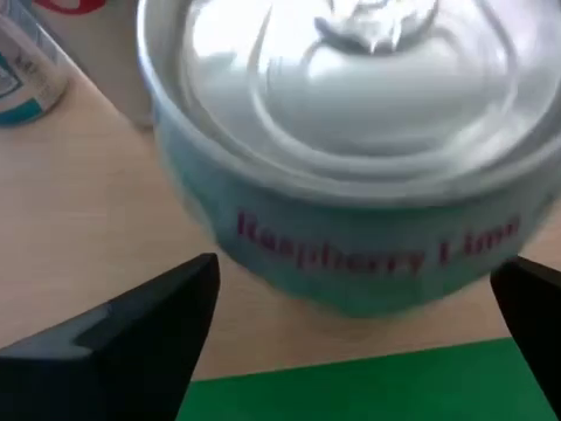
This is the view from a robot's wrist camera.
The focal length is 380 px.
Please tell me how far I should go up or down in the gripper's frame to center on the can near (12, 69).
Move the gripper 5.5 centimetres up.
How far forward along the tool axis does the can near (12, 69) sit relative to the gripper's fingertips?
7.9 centimetres.
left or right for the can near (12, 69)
Pretty sure it's left.
